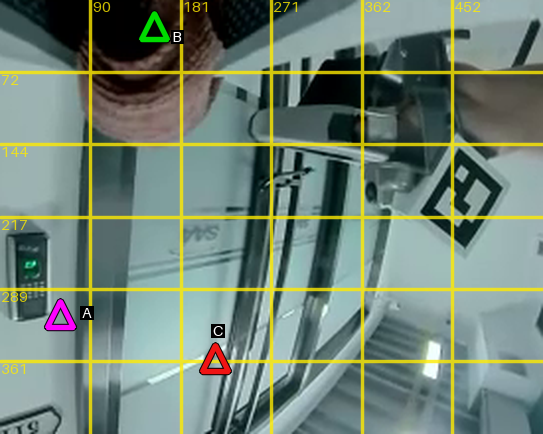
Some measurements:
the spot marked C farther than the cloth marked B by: 119.9 cm.
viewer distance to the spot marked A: 54.1 cm.
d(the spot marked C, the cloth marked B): 139.2 cm.
